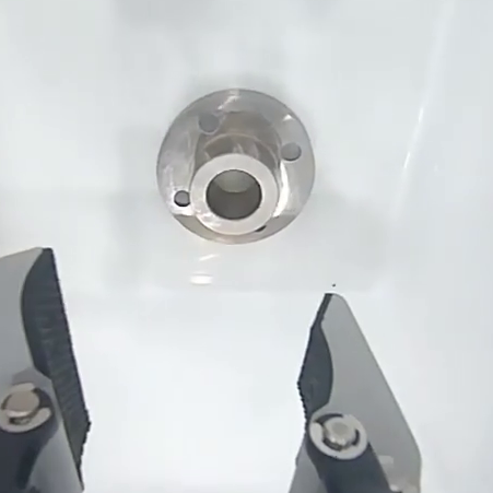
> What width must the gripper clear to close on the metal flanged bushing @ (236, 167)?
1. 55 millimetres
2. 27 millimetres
1
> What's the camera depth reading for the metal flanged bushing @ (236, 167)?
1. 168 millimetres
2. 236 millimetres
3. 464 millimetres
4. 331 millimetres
1
